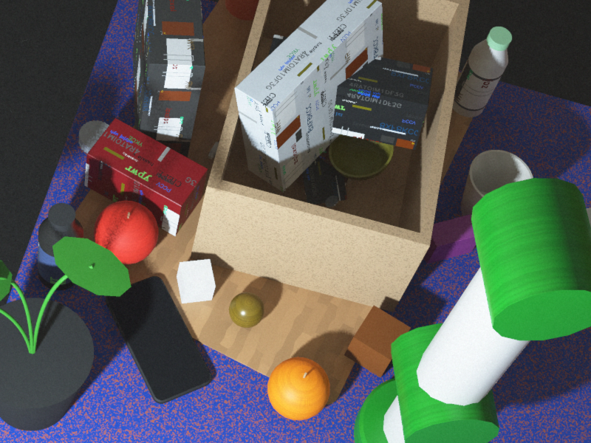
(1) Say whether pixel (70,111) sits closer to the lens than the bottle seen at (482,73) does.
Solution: No
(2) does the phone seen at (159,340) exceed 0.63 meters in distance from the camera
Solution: Yes
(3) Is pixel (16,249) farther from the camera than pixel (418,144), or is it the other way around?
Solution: pixel (16,249)
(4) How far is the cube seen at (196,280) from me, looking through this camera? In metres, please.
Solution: 1.51
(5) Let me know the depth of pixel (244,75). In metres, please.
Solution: 1.51
